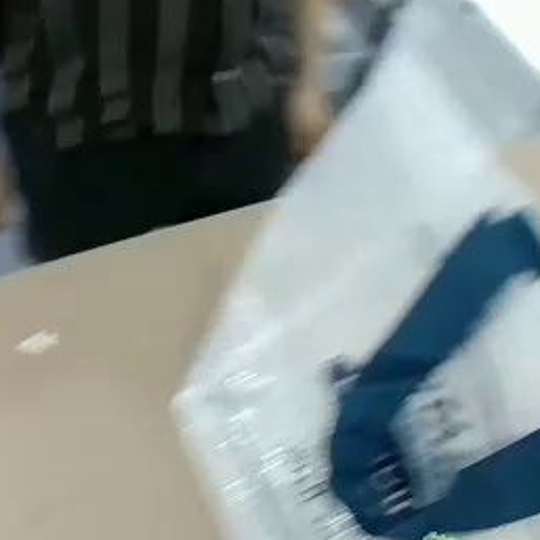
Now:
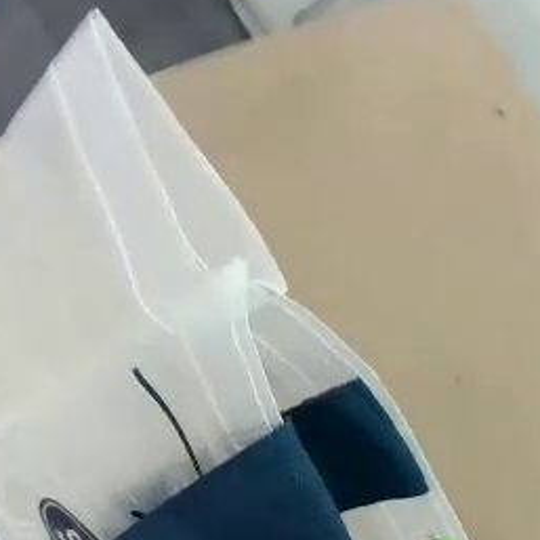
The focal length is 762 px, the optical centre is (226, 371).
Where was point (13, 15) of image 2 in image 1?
hidden
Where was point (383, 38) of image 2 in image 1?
out of view
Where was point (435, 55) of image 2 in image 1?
out of view
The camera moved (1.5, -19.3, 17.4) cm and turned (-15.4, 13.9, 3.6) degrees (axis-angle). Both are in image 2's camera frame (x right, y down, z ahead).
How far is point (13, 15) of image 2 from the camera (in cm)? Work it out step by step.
In image 1: hidden, so can't triangulate
Estimated depth: about 149.3 cm
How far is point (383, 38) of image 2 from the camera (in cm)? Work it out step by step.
In image 1: out of view, so can't triangulate
Estimated depth: about 63.9 cm
